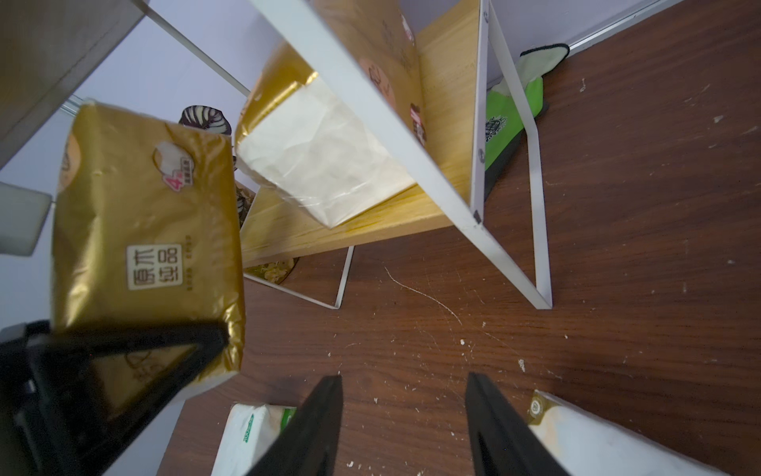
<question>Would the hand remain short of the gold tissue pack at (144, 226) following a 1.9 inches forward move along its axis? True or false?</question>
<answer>true</answer>
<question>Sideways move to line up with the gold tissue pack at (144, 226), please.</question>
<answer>left: 5.5 inches</answer>
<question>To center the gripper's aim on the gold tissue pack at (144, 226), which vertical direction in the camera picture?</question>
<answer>up</answer>
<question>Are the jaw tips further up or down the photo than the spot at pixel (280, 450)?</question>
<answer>up</answer>
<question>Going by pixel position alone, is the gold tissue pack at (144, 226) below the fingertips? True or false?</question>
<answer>false</answer>
